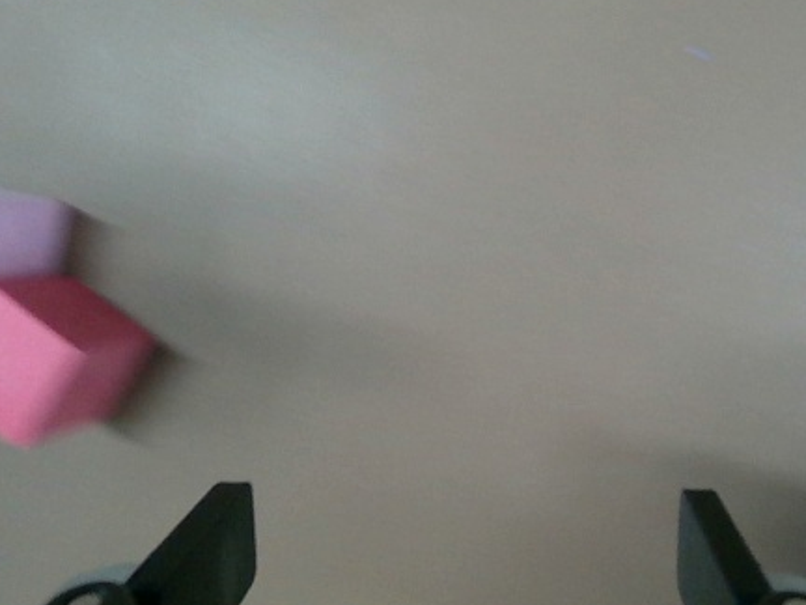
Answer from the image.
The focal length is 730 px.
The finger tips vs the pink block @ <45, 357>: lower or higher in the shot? lower
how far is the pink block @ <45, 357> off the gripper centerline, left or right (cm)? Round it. left by 22 cm
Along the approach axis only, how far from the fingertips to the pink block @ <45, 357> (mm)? about 184 mm
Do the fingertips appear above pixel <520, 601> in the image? yes
